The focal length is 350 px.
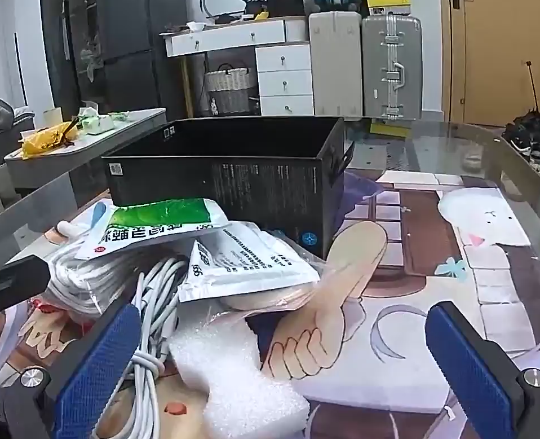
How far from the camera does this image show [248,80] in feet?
6.98

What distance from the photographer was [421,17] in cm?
192.0

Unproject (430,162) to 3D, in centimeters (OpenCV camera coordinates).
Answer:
(20.9, -7.4, 41.2)

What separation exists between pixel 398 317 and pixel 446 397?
0.193ft

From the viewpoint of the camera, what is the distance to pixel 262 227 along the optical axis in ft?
0.77

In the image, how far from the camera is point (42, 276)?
0.14 metres

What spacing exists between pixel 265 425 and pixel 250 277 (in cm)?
6.5

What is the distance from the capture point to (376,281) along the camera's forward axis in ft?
0.69

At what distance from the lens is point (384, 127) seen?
60.6cm

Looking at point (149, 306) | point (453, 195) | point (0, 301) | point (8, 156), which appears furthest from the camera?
point (8, 156)

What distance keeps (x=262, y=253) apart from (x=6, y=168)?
1.91m

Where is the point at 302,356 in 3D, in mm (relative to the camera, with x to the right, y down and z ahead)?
(16, 70, 165)

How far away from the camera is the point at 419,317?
0.582 ft

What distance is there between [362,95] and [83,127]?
4.957 ft

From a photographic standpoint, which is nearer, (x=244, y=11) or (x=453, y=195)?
(x=453, y=195)

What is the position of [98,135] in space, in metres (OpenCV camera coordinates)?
(-0.638, -0.304, 1.142)

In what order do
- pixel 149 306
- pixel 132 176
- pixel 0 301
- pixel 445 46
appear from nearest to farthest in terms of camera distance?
pixel 0 301 < pixel 149 306 < pixel 132 176 < pixel 445 46

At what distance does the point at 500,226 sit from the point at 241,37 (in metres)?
2.06

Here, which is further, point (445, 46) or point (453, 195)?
point (445, 46)

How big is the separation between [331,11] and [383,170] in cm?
180.9

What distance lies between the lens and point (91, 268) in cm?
15.9

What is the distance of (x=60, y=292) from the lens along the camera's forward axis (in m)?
0.15

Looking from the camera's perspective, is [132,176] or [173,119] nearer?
[132,176]
